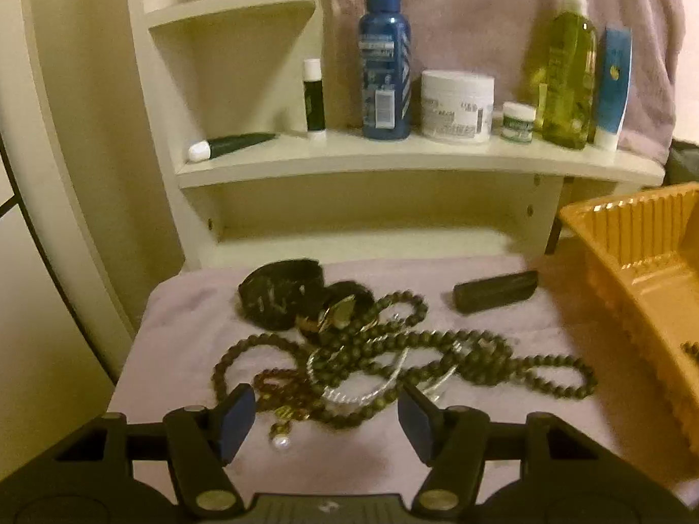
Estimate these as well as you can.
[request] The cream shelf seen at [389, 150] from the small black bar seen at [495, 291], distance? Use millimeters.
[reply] I'd say 132 millimetres.
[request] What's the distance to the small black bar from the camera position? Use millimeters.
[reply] Its depth is about 261 millimetres.
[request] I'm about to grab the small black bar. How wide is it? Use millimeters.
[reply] Roughly 23 millimetres.
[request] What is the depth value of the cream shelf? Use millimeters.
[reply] That's 268 millimetres.
